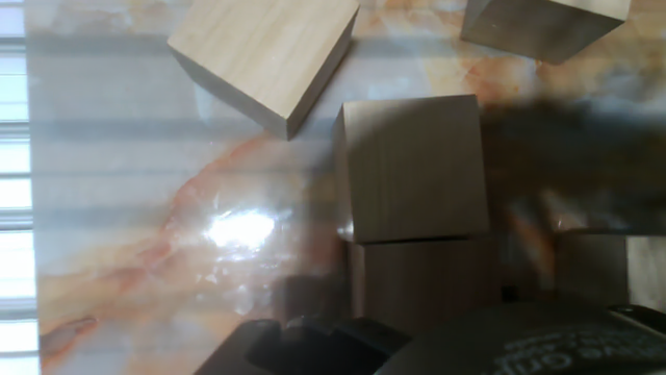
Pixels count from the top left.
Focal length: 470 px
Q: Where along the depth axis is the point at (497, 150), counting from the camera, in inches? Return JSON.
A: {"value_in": 10.4}
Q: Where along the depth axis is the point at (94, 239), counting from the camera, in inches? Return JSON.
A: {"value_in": 9.5}
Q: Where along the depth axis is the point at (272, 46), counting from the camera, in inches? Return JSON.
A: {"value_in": 7.8}
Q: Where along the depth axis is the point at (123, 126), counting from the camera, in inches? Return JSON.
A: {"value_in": 9.7}
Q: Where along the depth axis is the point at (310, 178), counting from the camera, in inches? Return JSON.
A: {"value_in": 10.0}
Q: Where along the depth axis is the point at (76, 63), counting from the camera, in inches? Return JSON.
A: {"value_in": 9.7}
